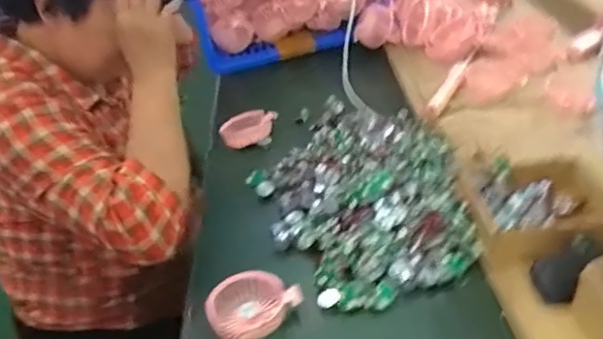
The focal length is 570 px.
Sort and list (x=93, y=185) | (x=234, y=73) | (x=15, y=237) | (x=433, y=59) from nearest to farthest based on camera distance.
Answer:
(x=93, y=185), (x=15, y=237), (x=433, y=59), (x=234, y=73)

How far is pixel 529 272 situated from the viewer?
2.199 ft

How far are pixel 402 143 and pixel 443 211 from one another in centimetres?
11.5

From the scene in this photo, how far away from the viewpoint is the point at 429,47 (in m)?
1.168

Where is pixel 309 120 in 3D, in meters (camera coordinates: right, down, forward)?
(0.015, -0.086, 1.003)

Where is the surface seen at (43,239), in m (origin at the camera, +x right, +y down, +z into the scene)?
(-0.388, 0.106, 0.856)

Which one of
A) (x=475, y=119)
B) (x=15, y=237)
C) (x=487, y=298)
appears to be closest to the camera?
(x=487, y=298)

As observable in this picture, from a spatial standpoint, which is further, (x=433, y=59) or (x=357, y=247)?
(x=433, y=59)

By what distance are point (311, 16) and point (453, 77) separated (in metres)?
0.401

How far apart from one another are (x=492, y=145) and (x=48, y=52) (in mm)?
727

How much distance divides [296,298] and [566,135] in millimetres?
528

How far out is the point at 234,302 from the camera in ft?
2.217

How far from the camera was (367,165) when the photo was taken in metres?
0.805

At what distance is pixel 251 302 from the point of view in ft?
2.210

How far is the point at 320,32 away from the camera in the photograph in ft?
4.333

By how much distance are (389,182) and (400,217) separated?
52 mm

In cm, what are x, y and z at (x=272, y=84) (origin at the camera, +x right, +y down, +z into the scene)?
(-6.6, -19.7, 132.1)

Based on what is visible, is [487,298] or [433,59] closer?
[487,298]

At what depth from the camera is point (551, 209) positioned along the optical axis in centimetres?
73.2

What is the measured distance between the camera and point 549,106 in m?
0.954

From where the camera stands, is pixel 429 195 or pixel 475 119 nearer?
pixel 429 195

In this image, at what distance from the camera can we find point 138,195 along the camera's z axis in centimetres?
70.9

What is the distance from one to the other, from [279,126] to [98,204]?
1.484ft
